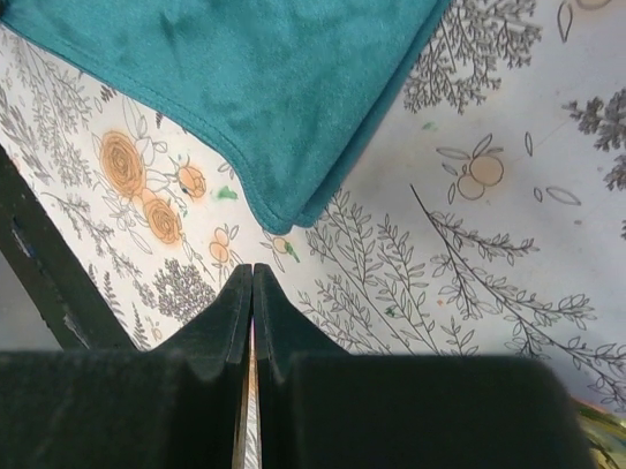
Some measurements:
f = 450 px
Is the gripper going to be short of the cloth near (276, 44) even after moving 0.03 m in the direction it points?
yes

